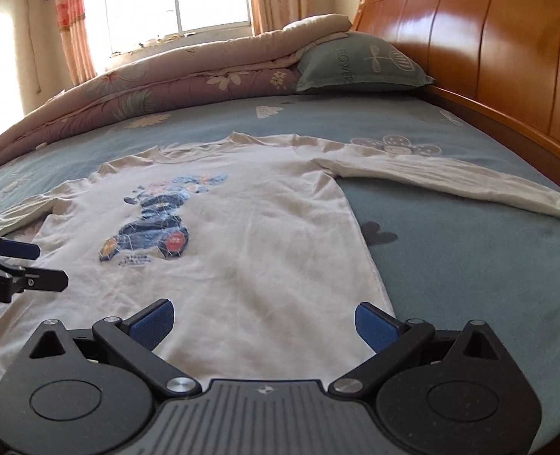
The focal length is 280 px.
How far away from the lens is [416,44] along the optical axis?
0.775 meters

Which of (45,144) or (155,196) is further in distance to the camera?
(45,144)

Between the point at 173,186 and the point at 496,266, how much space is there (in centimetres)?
39.6

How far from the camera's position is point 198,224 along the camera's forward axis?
11.43 inches

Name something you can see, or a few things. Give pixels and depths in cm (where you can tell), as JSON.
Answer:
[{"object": "bright window", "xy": [176, 7]}, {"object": "wooden headboard", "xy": [484, 53]}, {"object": "green pillow", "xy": [363, 64], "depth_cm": 74.2}, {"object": "blue floral bed sheet", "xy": [484, 265], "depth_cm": 20.6}, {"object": "rolled floral quilt", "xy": [161, 95], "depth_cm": 87.0}]

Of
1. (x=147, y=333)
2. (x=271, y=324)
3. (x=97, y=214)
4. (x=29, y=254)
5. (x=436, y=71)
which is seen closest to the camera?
(x=147, y=333)

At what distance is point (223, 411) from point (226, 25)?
9.008 ft

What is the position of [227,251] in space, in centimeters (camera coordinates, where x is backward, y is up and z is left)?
(-25.2, -2.1, 4.8)

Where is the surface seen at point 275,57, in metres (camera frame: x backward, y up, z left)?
(-0.875, 0.604, 0.010)

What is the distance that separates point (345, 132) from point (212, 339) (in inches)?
18.19

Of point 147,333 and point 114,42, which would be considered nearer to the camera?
point 147,333

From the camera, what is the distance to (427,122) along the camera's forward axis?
0.580m

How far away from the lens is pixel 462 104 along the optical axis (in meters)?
0.600

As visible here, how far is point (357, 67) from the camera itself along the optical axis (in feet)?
2.444

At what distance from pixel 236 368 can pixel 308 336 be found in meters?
0.052

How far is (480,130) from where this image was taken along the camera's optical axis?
0.559 m

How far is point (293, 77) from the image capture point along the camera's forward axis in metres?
0.869

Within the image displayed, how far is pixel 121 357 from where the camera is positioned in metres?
0.058
